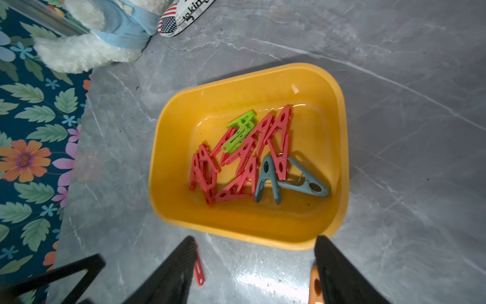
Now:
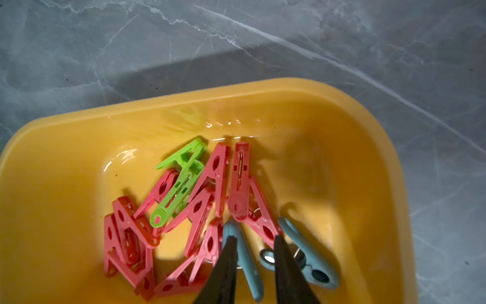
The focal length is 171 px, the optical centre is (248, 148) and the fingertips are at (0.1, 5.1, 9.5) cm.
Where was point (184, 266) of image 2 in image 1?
[234, 182]
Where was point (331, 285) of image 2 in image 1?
[323, 192]
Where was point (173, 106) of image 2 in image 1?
[236, 81]
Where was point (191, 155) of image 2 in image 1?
[247, 119]
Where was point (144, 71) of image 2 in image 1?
[221, 76]
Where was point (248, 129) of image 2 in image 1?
[280, 103]
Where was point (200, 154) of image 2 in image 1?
[251, 119]
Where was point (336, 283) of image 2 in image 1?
[326, 191]
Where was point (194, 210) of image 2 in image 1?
[243, 149]
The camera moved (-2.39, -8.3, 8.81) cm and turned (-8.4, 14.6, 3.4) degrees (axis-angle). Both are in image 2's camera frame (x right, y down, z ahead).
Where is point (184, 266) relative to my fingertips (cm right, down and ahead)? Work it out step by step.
Same point in image 1: (234, 182)
Lens distortion: small
Corrected for the turn = (234, 182) rotated by (8.4, -14.6, -3.4) degrees = (190, 160)
Parallax in y = 160 - 266 = -106 px
Pixels from centre = 160 - 148 = 12 px
Depth = (focal length * move down - pixels from centre * move ahead) / parallax = (171 * (-8.3) - 12 * 8.81) / (-106) = (-1419.3 - 105.72) / (-106) = -1525.02 / (-106) = 14.4 cm
Right of the camera ≈ -5.4 cm
Down from the camera ≈ 9.4 cm
From the fingertips = (right, down, depth) - fingertips = (-5.4, 9.4, 14.4) - (0.1, 5.1, 9.5) = (-5.5, 4.3, 4.9) cm
Is that point where the fingertips would close? no
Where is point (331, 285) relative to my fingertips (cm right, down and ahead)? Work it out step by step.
Same point in image 1: (323, 192)
Lens distortion: small
Corrected for the turn = (323, 192) rotated by (8.4, -14.6, -3.4) degrees = (276, 161)
Parallax in y = 161 - 285 = -124 px
Pixels from centre = 161 - 148 = 13 px
Depth = (focal length * move down - pixels from centre * move ahead) / parallax = (171 * (-8.3) - 13 * 8.81) / (-124) = (-1419.3 - 114.53) / (-124) = -1533.83 / (-124) = 12.4 cm
Right of the camera ≈ 6.0 cm
Down from the camera ≈ 9.3 cm
From the fingertips = (right, down, depth) - fingertips = (6.0, 9.3, 12.4) - (0.1, 5.1, 9.5) = (5.9, 4.2, 2.9) cm
Is that point where the fingertips would close? no
